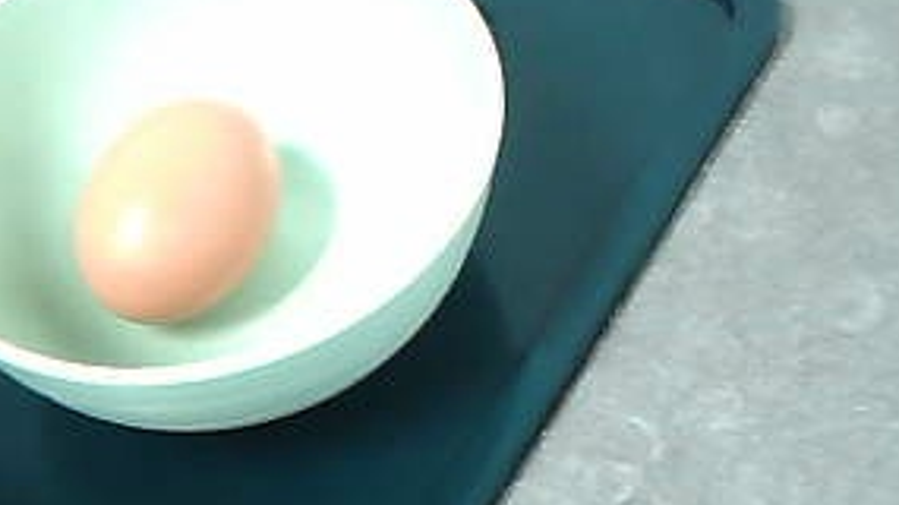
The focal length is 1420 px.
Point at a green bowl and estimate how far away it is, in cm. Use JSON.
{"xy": [304, 17], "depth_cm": 33.9}
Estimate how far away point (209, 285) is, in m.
0.324
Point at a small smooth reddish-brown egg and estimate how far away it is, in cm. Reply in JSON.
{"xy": [178, 203], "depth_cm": 32.2}
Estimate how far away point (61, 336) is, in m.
0.323
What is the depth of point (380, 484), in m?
0.320
